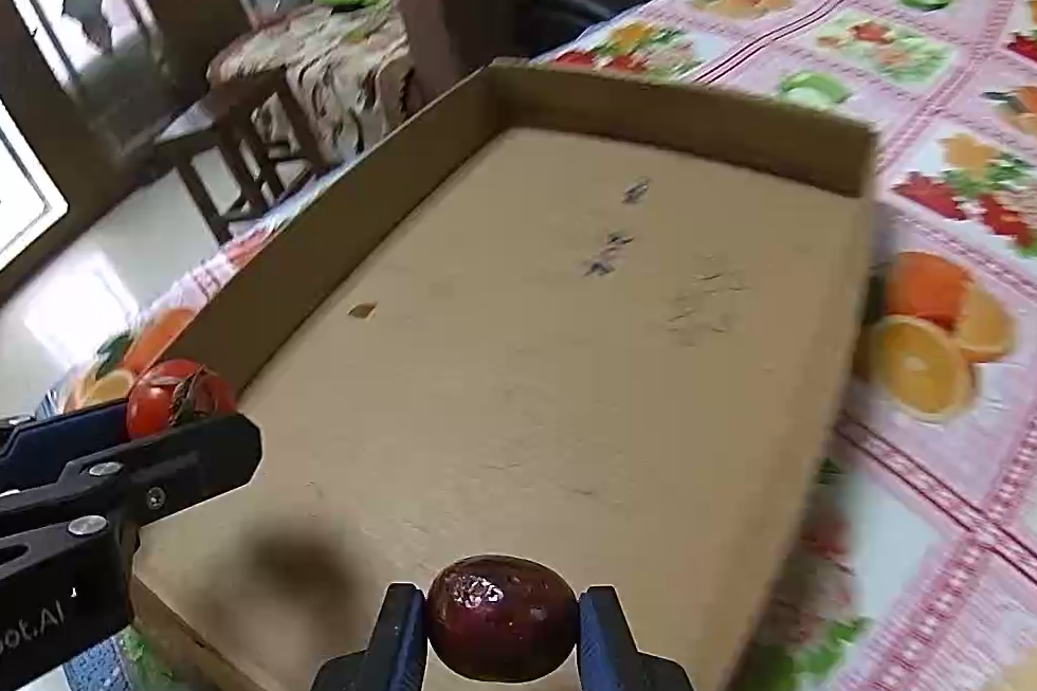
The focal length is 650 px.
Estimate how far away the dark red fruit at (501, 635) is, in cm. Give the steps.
Actual size ~ 2.4 cm
Endpoints: (499, 682), (505, 555)
Apparent size = sqrt((505 - 499)**2 + (682 - 555)**2) = 127 px
Depth = focal length * actual size / apparent size = 650 * 2.4 / 127 = 12.3 cm
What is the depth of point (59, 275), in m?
2.331
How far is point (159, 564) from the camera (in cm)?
20.7
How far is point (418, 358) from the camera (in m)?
0.237
